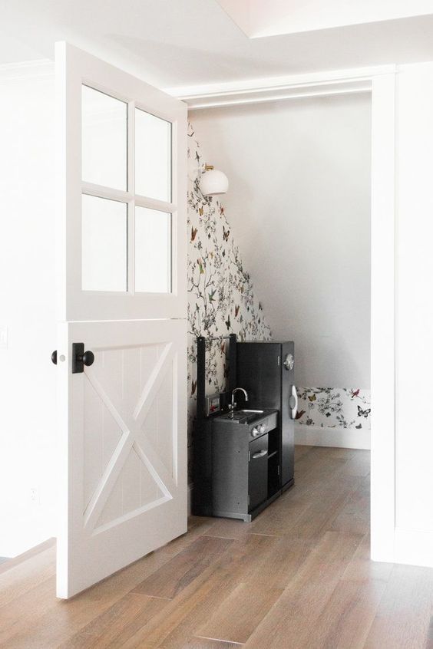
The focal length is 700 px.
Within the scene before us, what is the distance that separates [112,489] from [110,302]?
0.79 metres

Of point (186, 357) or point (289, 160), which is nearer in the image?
point (186, 357)

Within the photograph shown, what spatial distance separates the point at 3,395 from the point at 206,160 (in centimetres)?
183

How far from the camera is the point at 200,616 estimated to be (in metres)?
2.59

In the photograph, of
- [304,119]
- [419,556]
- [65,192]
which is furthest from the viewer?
[304,119]

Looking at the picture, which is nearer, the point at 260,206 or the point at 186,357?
the point at 186,357

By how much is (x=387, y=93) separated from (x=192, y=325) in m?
1.64

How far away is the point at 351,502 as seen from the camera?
420cm

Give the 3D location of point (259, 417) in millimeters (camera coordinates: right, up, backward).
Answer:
(248, -543, -4094)

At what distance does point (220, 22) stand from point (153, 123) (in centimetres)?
71

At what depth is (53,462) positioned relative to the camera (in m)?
3.50

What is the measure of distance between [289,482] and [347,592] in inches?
68.3

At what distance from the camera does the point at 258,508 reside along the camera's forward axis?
3977 millimetres

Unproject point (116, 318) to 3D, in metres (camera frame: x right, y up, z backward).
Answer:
(-0.42, 0.02, -2.96)

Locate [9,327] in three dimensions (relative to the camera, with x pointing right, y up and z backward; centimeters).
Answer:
(-103, -1, -351)

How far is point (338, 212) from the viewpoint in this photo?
4.51 m

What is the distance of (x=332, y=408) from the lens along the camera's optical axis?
599cm

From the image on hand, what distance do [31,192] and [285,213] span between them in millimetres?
1781

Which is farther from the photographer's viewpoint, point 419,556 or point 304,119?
point 304,119

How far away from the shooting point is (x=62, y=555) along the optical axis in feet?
8.87

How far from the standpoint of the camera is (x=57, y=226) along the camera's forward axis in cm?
269

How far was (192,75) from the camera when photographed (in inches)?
130

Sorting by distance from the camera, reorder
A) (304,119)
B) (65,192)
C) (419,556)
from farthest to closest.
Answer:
(304,119) > (419,556) > (65,192)
